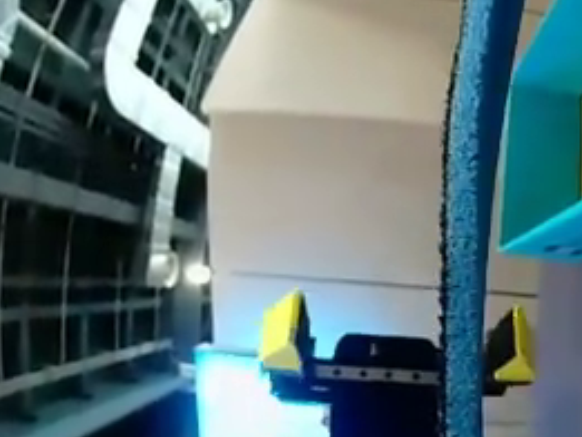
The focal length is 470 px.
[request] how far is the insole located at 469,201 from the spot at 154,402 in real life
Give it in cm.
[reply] 744.6 centimetres.
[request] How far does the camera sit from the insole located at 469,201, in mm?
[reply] 67 millimetres.
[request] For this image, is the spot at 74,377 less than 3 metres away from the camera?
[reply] No.
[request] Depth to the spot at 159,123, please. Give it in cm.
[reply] 590.2 centimetres.
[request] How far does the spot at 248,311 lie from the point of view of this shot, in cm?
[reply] 208.4 centimetres.
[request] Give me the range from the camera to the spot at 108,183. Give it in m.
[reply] 6.015 metres.
